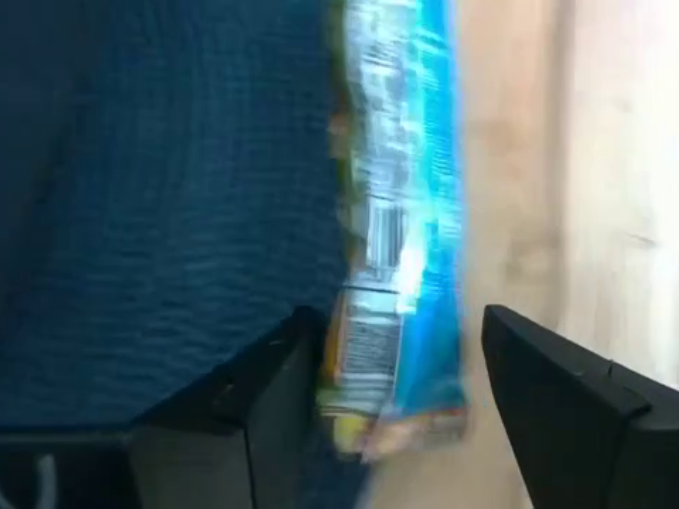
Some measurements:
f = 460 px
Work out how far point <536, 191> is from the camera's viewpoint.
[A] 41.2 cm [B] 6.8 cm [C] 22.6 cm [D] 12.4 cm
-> D
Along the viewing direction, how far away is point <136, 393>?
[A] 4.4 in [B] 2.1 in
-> A
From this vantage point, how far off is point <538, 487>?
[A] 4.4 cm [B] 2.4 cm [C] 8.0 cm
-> C
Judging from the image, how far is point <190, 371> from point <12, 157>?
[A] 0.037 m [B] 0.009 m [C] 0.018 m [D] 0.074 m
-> D
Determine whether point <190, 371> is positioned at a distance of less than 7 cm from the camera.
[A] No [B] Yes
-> A
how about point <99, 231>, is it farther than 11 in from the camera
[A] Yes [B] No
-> B
